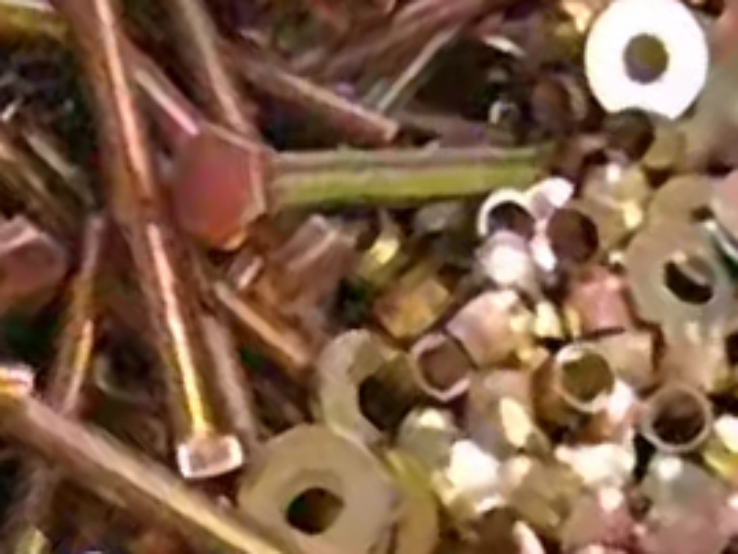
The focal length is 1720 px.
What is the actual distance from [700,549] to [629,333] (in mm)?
44

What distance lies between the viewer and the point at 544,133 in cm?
34.4

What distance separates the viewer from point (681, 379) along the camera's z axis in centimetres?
30.8

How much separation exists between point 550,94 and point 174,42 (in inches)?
3.07

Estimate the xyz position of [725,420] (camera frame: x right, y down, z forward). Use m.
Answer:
(0.061, 0.025, 0.302)

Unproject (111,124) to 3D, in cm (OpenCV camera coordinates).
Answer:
(-4.3, -2.5, 28.4)

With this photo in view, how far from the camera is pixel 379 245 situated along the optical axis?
0.322 metres

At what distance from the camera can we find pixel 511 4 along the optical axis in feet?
1.170

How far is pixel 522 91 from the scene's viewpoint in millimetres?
348

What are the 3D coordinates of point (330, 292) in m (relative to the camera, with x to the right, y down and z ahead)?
(-0.007, 0.003, 0.323)

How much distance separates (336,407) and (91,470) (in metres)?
0.058

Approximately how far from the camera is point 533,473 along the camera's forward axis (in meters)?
0.289

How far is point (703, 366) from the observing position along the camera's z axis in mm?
309

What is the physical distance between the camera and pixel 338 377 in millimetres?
310

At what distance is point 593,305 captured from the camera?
1.041 feet
